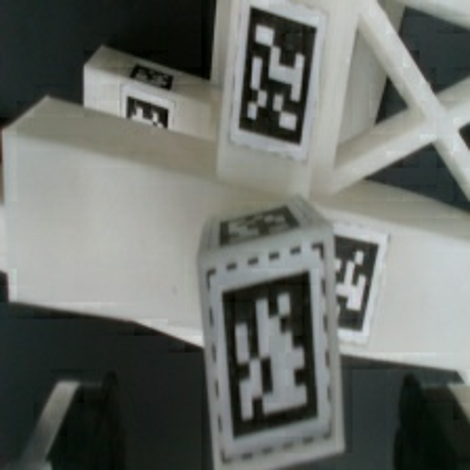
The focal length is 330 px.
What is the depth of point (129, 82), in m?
0.161
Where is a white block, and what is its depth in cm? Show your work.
Position in the image: (267, 278)
Edge pixels: (205, 338), (337, 331)
Size in the image = √((337 - 205)² + (338 - 331)²) = 132 px
Physical size ≈ 2.9 cm
Distance = focal length · physical size / size in the image = 330 · 2.9 / 132 = 7.2 cm
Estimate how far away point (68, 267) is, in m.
0.101
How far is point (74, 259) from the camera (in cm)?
10.1
